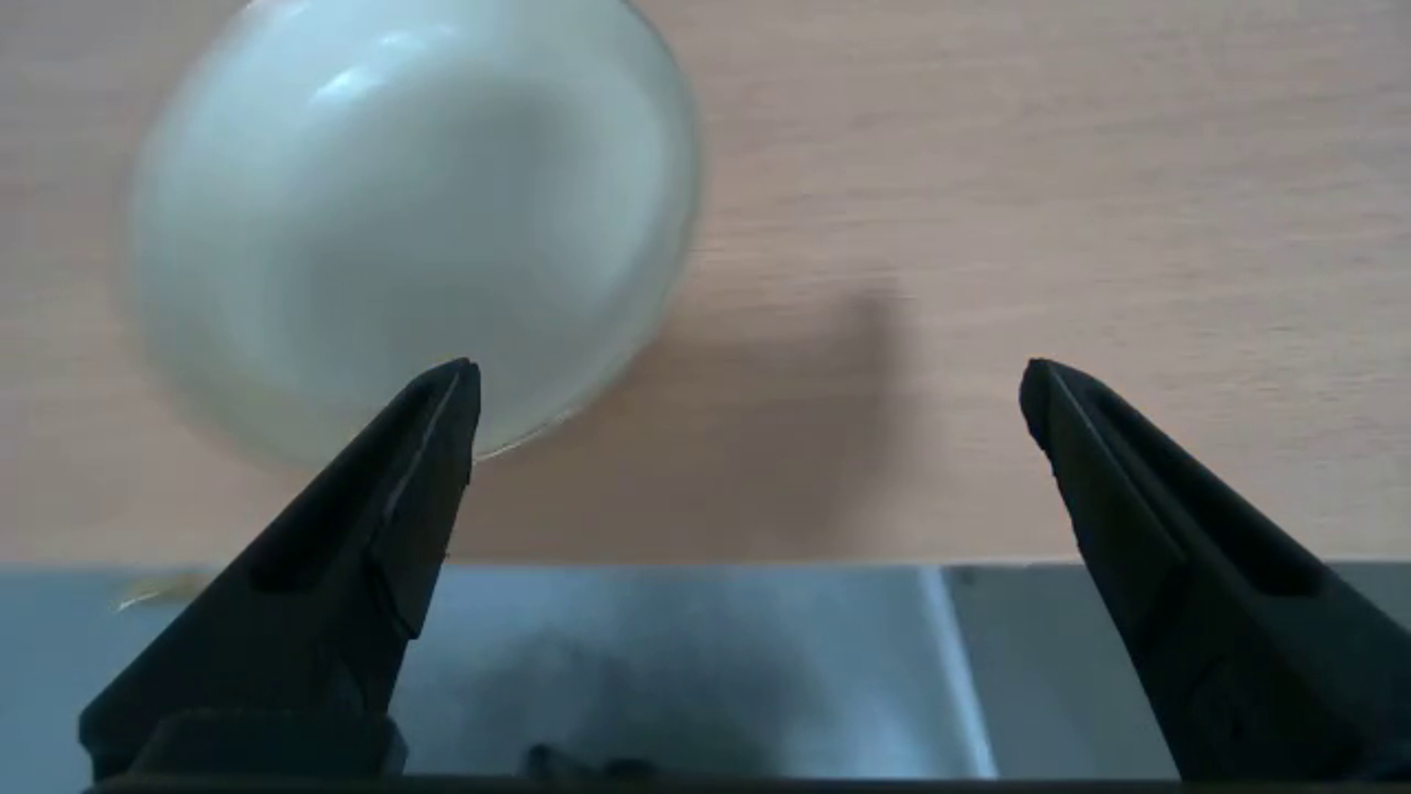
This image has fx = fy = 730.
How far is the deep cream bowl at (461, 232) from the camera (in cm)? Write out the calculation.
Real size ≈ 14.9 cm
Edges: (131, 232), (688, 232)
Size in pixels = 688 − 131 = 557 px
Distance from the camera = focal length × real size / size in pixels = 730 × 14.9 / 557 = 19.5 cm
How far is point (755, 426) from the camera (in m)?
0.168
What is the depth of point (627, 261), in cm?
18.4
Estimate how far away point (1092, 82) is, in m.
0.193
